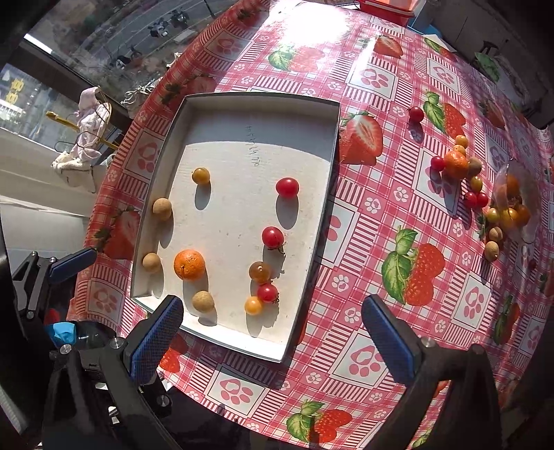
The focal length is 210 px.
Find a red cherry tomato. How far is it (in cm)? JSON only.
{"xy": [287, 186], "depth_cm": 21.7}
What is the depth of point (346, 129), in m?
0.232
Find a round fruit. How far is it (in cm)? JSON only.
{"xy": [189, 266], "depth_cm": 22.0}
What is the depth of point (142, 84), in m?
0.677
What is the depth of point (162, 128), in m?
0.261
